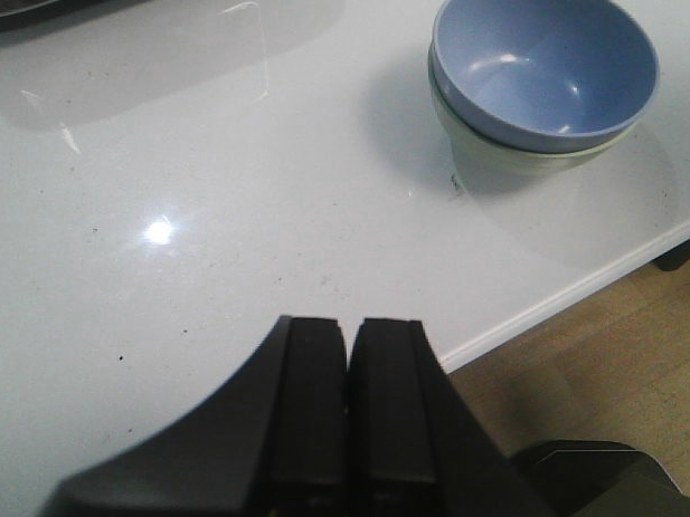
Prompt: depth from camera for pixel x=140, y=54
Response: 41.2 cm

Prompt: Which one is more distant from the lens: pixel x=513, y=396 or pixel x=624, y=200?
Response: Pixel x=513, y=396

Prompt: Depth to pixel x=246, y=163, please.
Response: 36.9 cm

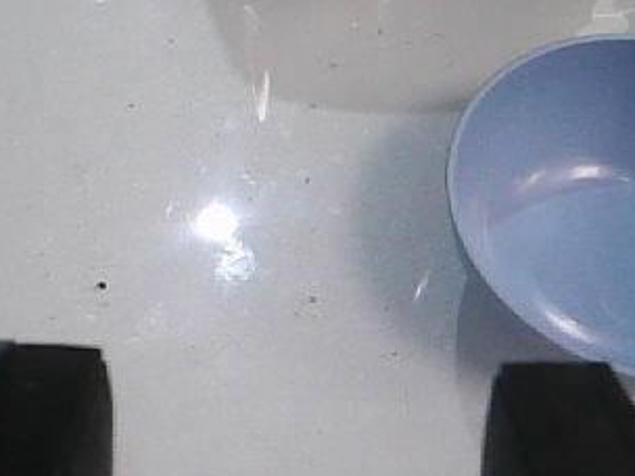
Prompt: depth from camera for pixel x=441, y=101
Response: 42.3 cm

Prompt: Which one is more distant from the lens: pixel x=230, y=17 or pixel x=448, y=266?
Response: Pixel x=230, y=17

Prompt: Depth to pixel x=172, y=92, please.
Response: 42.3 cm

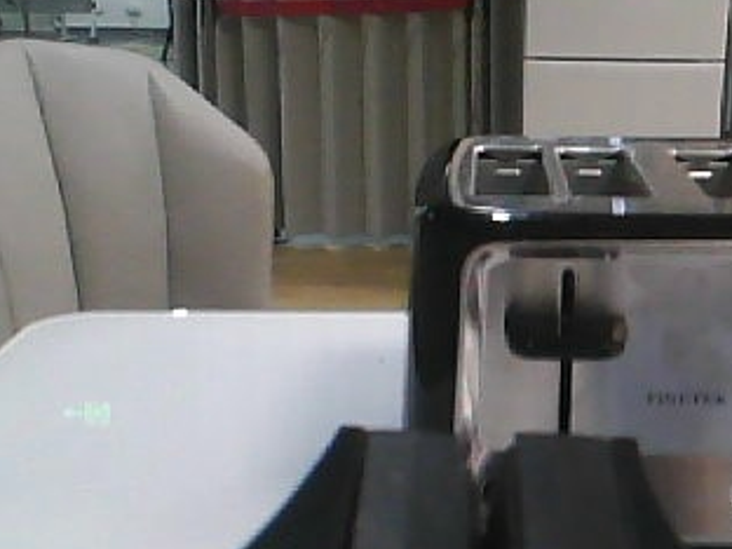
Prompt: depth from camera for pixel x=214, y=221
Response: 168.1 cm

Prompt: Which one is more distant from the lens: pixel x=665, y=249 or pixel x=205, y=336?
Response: Pixel x=205, y=336

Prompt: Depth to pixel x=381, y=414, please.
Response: 74.2 cm

